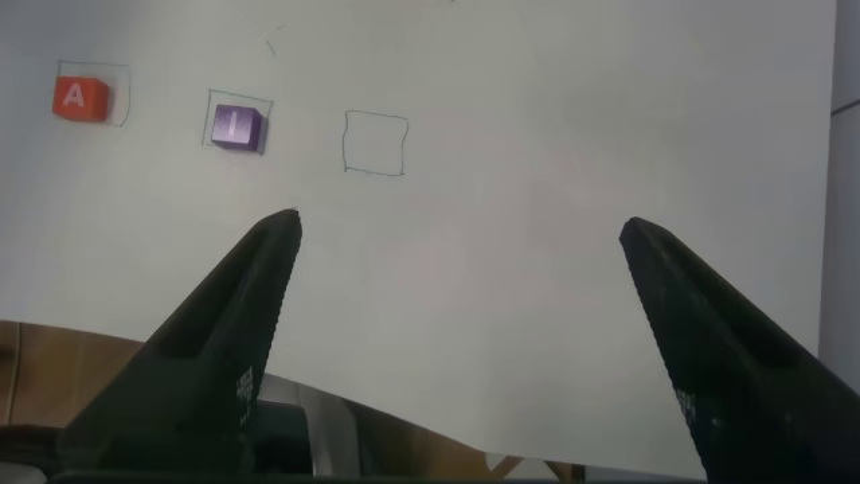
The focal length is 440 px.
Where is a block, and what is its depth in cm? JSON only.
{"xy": [82, 93], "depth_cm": 32.7}
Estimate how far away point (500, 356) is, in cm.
33.1
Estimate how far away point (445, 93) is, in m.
0.35
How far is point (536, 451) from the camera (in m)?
0.33
